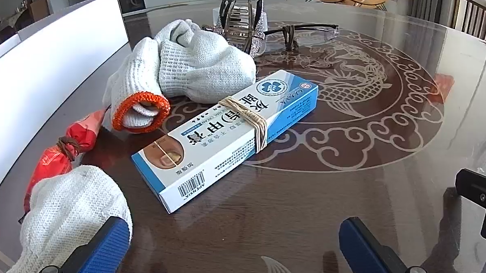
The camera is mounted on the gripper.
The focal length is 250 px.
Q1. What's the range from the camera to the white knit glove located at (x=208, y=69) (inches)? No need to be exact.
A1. 8 inches

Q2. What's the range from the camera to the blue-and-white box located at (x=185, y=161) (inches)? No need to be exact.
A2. 5 inches

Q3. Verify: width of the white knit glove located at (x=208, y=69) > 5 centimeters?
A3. Yep

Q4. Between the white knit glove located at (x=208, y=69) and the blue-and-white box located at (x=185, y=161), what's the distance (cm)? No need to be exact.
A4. 9 centimeters

